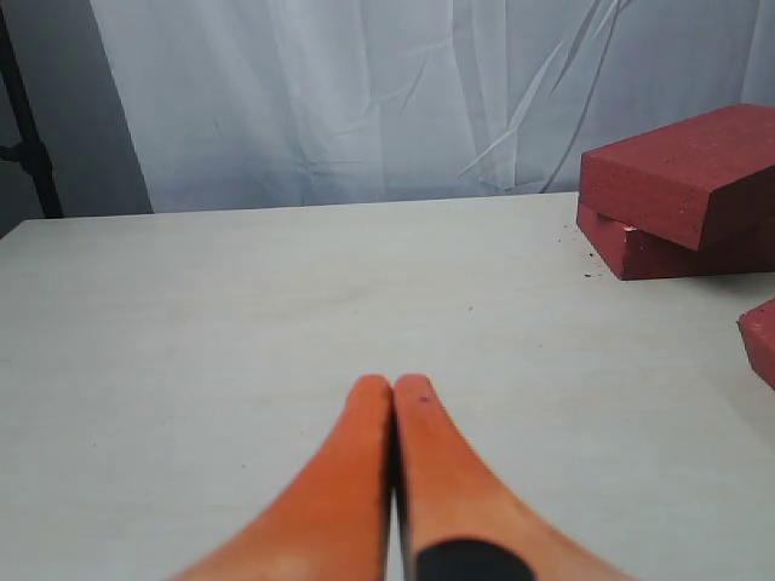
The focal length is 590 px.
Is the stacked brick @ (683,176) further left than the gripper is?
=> no
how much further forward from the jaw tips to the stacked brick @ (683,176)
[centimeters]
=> roughly 35.9 cm
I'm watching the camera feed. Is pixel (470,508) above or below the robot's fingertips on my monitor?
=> below
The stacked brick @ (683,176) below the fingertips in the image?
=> no
